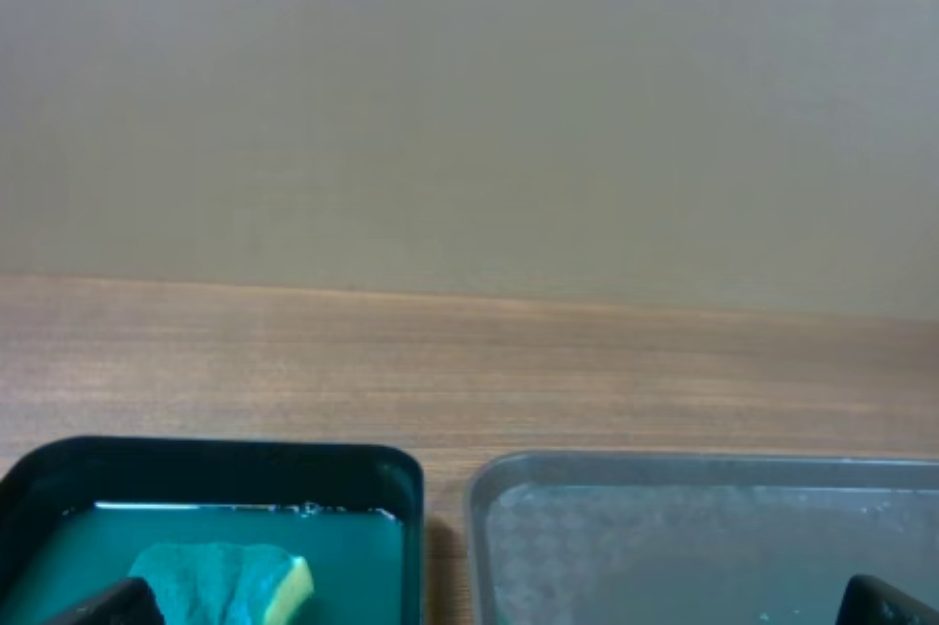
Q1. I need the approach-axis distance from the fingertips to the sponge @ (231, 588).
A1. 12.9 cm.

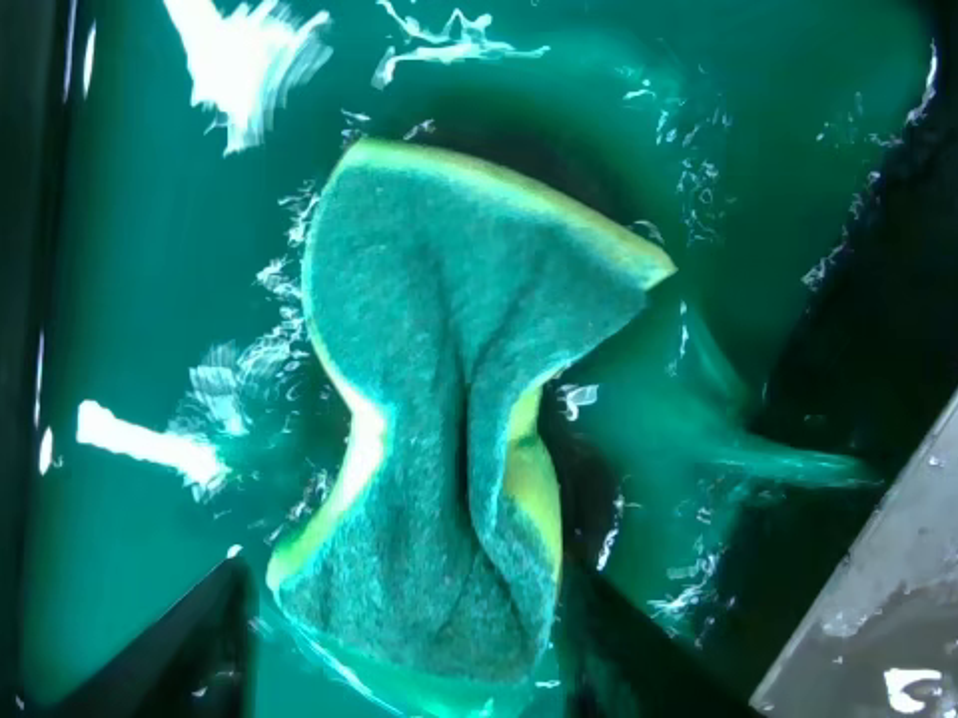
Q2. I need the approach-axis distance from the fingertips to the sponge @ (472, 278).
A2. 4.0 cm.

